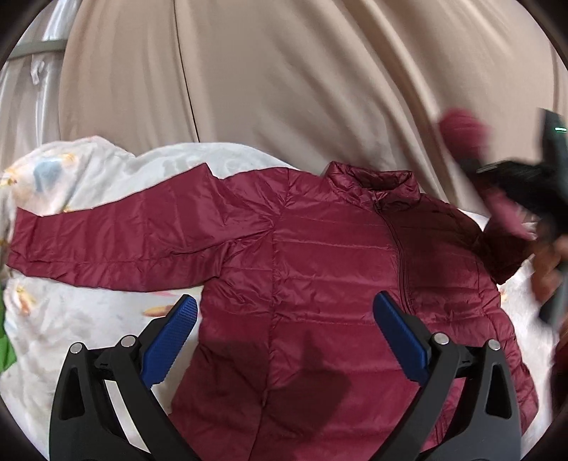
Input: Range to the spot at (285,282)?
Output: About 26 cm from the camera.
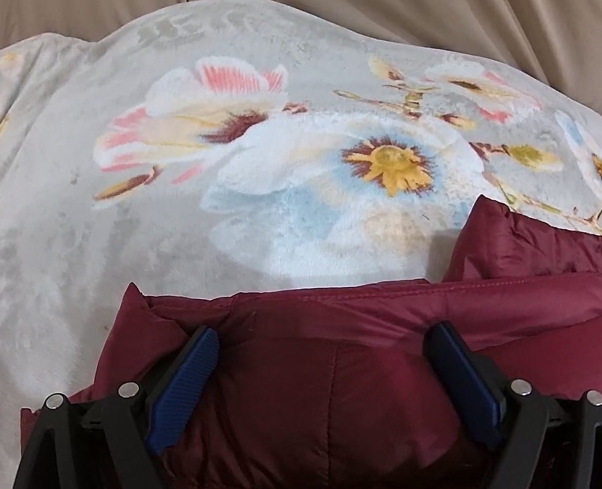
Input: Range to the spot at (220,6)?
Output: About 29 cm from the camera.
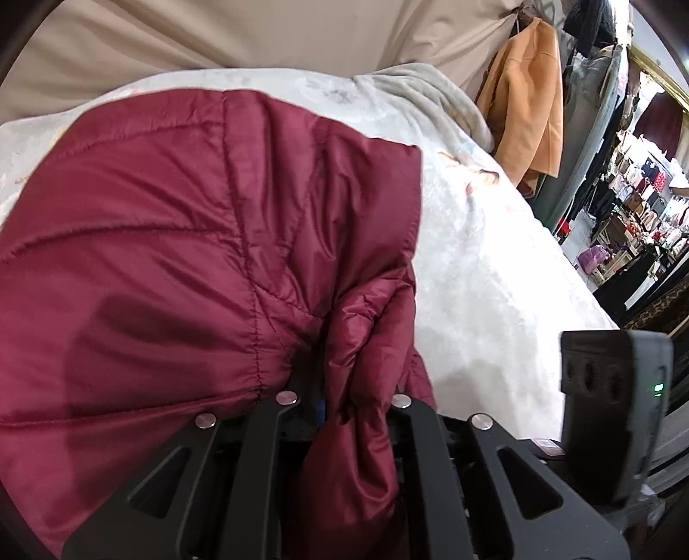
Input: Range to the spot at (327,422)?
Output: About 7 cm from the camera.
